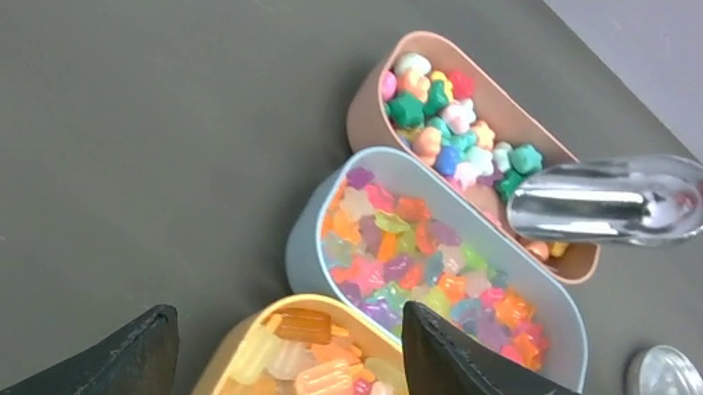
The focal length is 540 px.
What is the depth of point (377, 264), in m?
0.30
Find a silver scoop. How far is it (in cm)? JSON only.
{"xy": [648, 198], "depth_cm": 33.2}
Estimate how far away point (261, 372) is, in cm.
24.7
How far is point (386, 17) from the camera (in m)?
0.40
